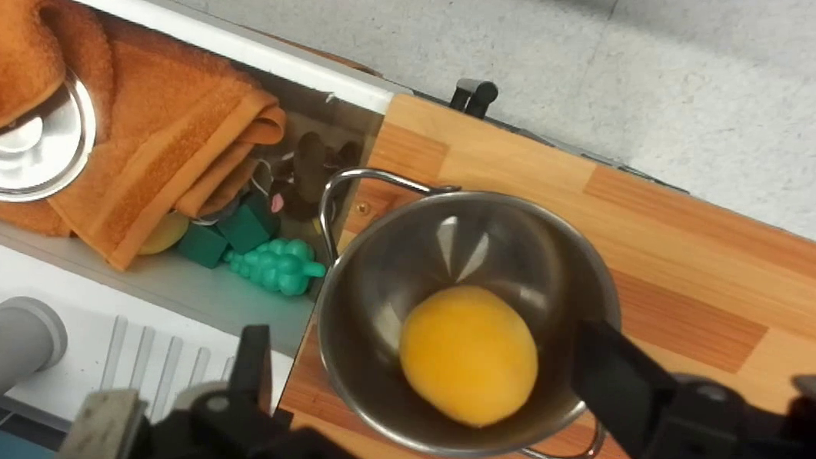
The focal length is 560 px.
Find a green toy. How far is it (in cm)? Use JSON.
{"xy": [277, 266], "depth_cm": 43.6}
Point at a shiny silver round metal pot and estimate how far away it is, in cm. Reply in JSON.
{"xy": [481, 239], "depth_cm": 27.9}
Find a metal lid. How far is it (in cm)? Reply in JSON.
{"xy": [14, 166], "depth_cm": 37.6}
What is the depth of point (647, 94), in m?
0.82
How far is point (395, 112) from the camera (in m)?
0.31
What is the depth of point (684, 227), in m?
0.30
